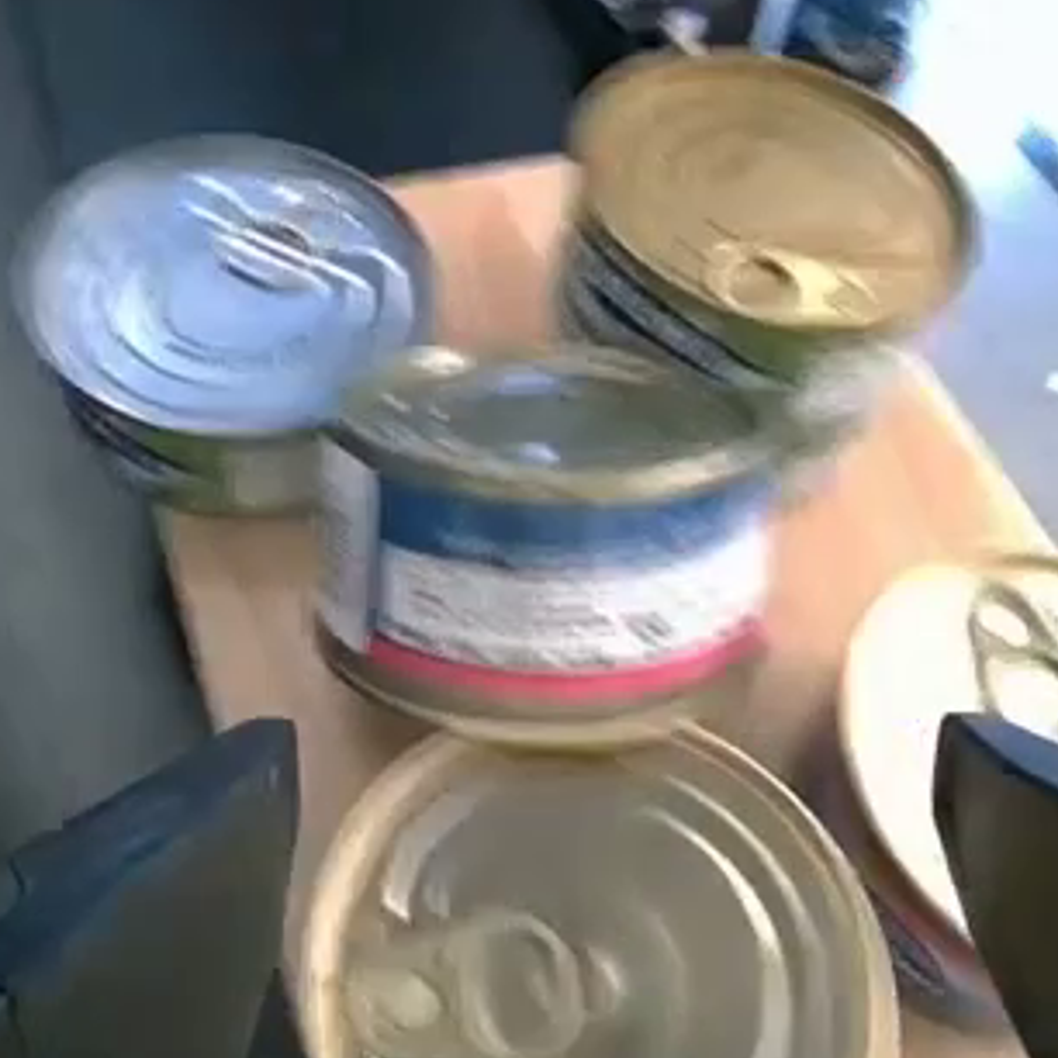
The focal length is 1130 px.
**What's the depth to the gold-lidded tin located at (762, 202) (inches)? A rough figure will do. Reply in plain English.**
Along the camera's viewing axis, the gold-lidded tin located at (762, 202) is 9 inches out.

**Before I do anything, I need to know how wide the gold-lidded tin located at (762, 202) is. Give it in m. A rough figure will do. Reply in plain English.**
The true width of the gold-lidded tin located at (762, 202) is 0.08 meters.

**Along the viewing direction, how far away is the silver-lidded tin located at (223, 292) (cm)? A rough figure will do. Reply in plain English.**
The camera sees the silver-lidded tin located at (223, 292) at a depth of 24 centimeters.

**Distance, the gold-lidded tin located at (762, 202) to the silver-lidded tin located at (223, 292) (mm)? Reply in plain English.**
In the real scene, the gold-lidded tin located at (762, 202) and the silver-lidded tin located at (223, 292) are separated by 115 millimeters, point to point.

